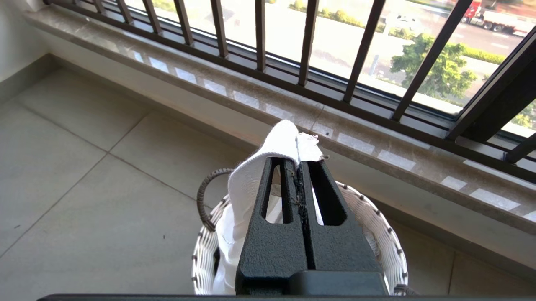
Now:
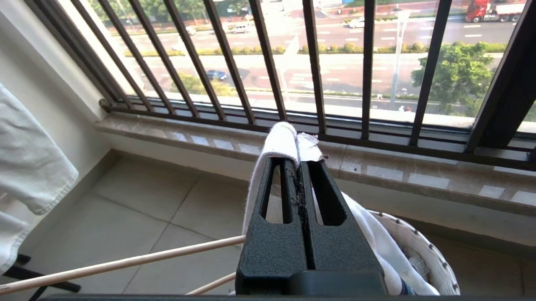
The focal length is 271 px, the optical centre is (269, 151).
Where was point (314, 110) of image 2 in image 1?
[297, 60]
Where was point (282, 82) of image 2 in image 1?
[269, 14]
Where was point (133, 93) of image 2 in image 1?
out of view
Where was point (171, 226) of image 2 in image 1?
[109, 157]
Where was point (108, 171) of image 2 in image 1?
[42, 79]
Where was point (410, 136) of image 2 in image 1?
[394, 110]
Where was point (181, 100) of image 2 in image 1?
[143, 11]
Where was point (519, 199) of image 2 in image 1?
[479, 196]
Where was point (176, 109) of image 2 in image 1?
[134, 19]
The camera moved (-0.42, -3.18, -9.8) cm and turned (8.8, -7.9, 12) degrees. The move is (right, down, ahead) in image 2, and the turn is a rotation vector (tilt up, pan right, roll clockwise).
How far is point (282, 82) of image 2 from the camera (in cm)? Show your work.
Match in image 1: (269, 14)
Lens distortion: small
Without the rotation = (269, 14) rotated by (-8.8, 7.9, -12) degrees = (282, 61)
Parallax in y = 61 − 82 = -21 px
Pixels from centre = 61 − 151 = -90 px
Depth = (focal length × move down − pixels from centre × move ahead) ÷ parallax = (271 × (-3.18) − (-90) × (-9.8)) ÷ (-21) = (-861.78 − 882) ÷ (-21) = -1743.78 ÷ (-21) = 83.0 cm
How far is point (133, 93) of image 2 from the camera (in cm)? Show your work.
Match in image 1: out of view, so can't triangulate
Depth ≈ 115.5 cm
